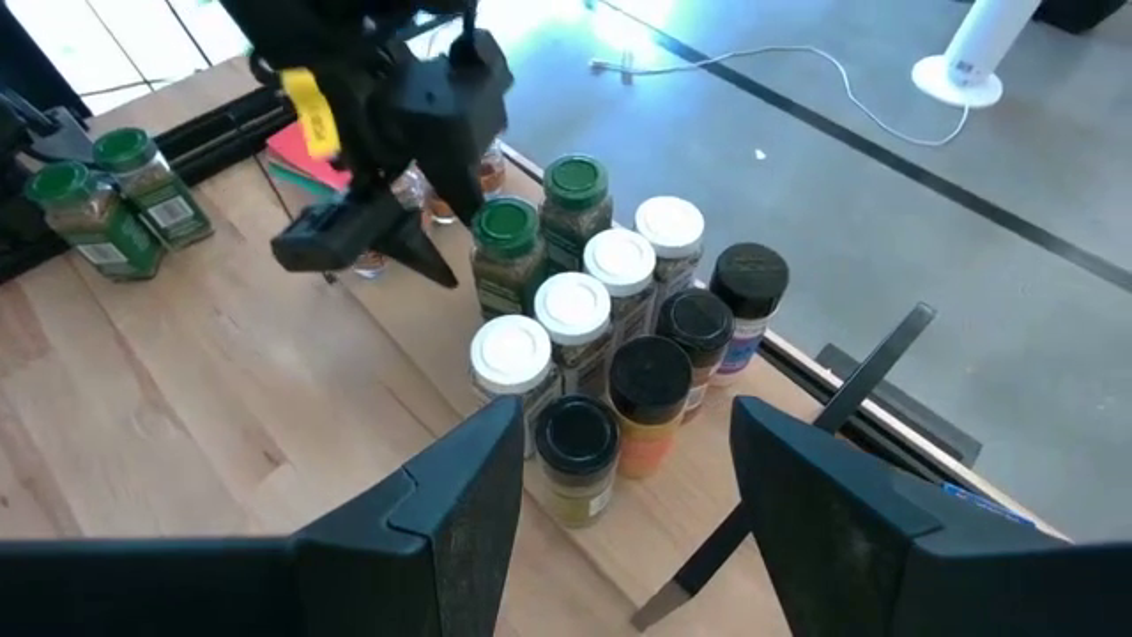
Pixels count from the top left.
**Question:** Find the distance between the taller green-lidded jar near (128, 153) and the camera.
**Answer:** It's 474 mm away.

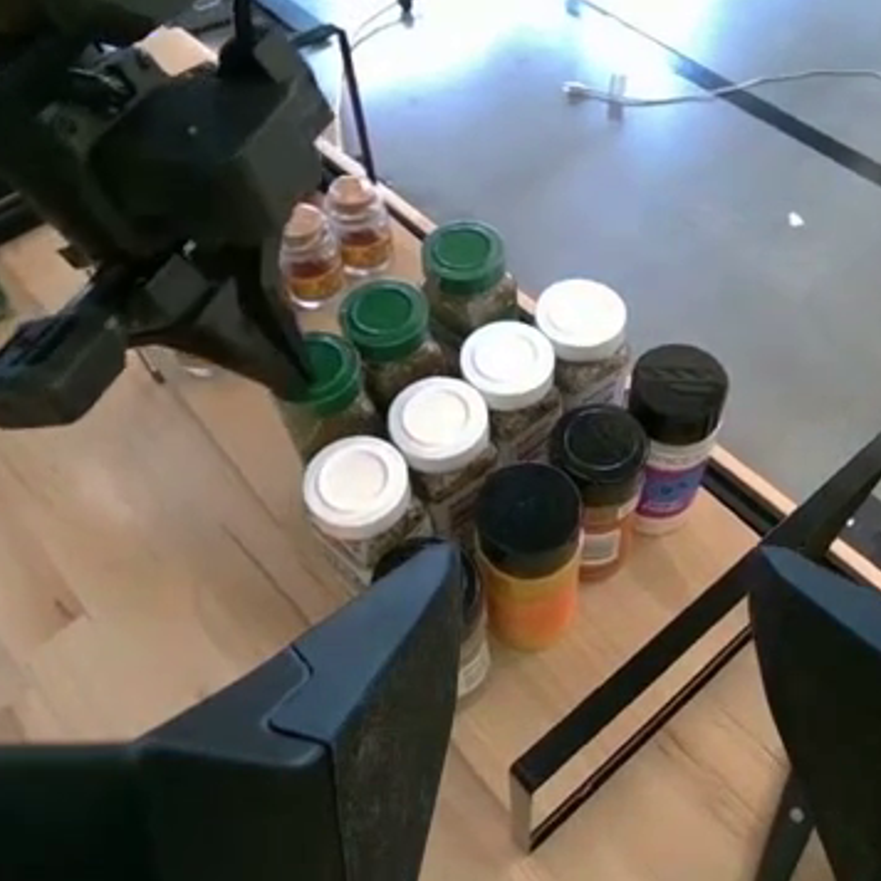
**Question:** Find the distance between the green lid near (461, 261) and the camera.
**Answer:** It's 414 mm away.

